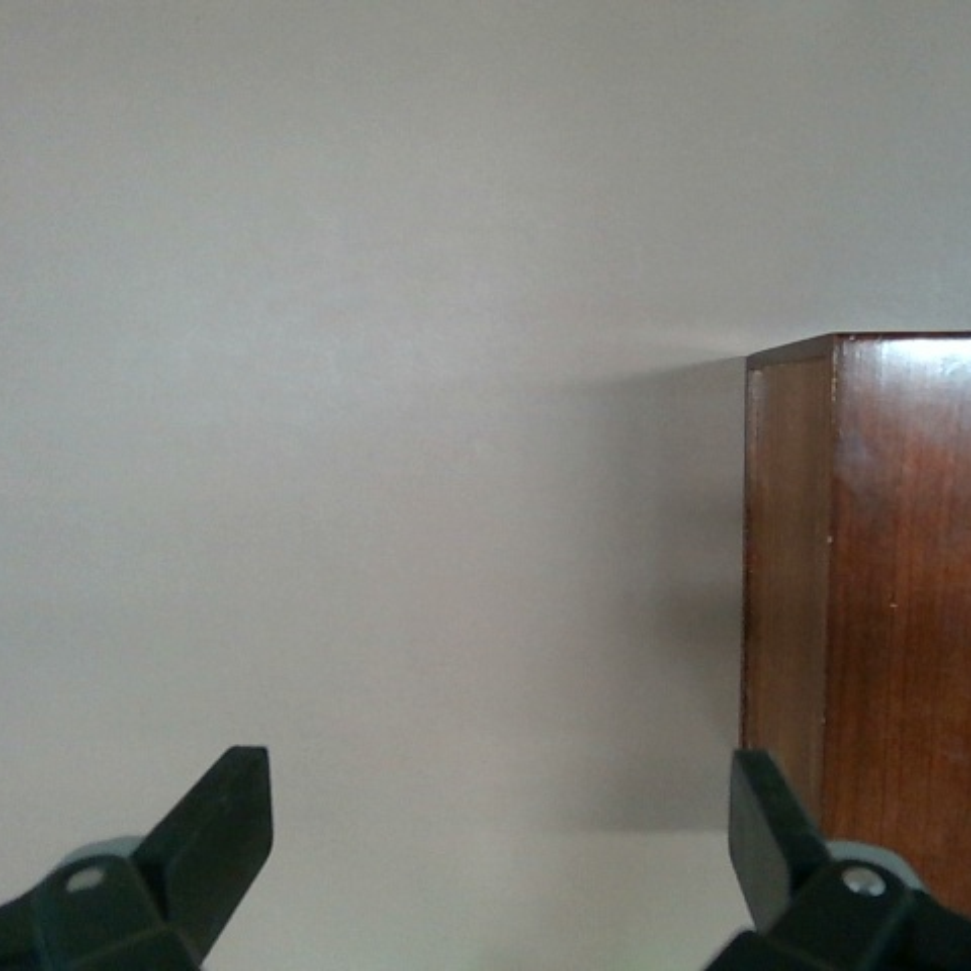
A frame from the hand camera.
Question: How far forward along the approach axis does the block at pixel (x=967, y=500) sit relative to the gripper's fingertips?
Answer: 27.1 centimetres

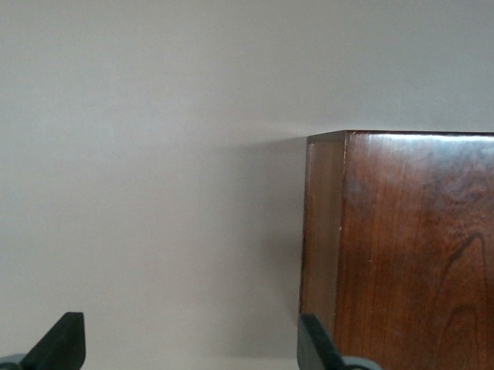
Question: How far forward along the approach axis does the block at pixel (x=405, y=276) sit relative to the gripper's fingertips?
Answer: 25.7 centimetres

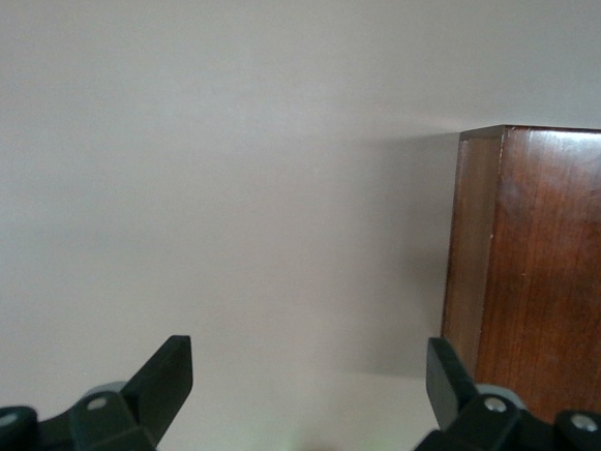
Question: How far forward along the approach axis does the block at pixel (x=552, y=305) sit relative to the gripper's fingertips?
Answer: 24.7 centimetres

